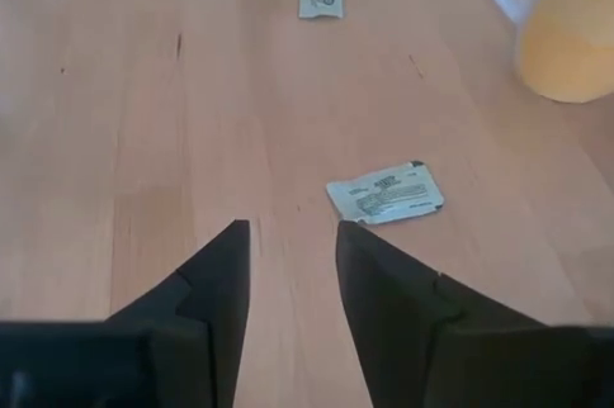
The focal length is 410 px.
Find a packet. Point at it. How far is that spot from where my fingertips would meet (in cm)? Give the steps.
Where the fingertips would meet: at (296, 251), depth ≈ 10.9 cm
Packet: at (386, 194), depth ≈ 23.1 cm
Forward = object depth - fingertip depth = 23.1 - 10.9 = 12.2 cm
Right of the fingertips ≈ 6.2 cm
Down from the fingertips ≈ -1.1 cm
Straight-line distance = sqrt(forward^2 + right^2 + down^2) = sqrt(12.2^2 + 6.2^2 + (-1.1)^2) = 13.7 cm
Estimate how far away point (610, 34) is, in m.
0.21
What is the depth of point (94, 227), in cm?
23.0
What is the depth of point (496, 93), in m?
0.27
